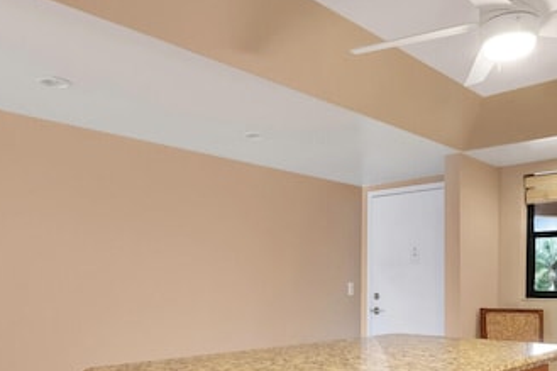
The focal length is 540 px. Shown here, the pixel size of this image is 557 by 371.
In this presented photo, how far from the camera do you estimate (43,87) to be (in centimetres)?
270

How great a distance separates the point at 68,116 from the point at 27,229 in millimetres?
676

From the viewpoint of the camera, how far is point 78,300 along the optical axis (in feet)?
10.7

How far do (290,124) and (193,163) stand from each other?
1.04m

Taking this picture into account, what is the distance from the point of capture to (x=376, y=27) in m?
2.68

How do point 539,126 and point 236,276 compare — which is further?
point 236,276

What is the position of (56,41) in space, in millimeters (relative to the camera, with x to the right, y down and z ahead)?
(-832, -532, 2164)

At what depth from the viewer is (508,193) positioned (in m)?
4.18

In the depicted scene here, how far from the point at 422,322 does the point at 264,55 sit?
9.85 ft

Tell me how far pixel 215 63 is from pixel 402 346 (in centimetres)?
139

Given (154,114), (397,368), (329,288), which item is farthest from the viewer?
(329,288)

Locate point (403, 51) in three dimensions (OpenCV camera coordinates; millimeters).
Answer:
(673, -701, 2973)

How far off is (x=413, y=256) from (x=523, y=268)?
932 millimetres

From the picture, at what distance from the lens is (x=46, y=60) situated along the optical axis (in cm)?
235

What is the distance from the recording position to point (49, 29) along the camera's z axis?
207 centimetres

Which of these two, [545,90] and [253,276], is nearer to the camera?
[545,90]

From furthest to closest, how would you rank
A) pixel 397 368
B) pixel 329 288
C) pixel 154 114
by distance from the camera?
1. pixel 329 288
2. pixel 154 114
3. pixel 397 368

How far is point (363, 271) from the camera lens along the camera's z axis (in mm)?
5059

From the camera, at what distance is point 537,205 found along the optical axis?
4.06 meters

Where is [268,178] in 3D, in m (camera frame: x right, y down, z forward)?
(-0.07, -0.04, 4.38)

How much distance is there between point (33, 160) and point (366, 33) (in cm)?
196

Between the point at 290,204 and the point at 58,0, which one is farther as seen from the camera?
the point at 290,204

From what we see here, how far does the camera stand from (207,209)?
3949 millimetres
